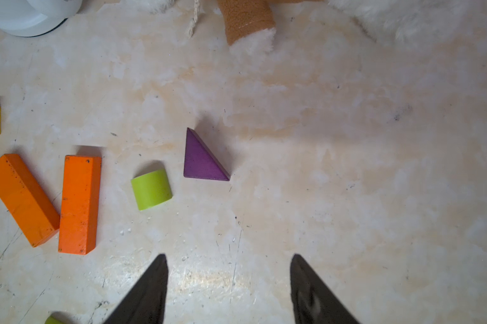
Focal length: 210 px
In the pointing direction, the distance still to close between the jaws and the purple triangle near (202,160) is 11 centimetres.
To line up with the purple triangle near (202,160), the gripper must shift left.
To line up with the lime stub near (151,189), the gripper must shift left.
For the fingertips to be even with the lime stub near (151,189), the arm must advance 11 centimetres.
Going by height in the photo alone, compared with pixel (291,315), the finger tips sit higher.
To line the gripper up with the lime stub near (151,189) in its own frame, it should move 7 centimetres left and 4 centimetres down.
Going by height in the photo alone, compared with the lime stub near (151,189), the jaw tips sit lower.
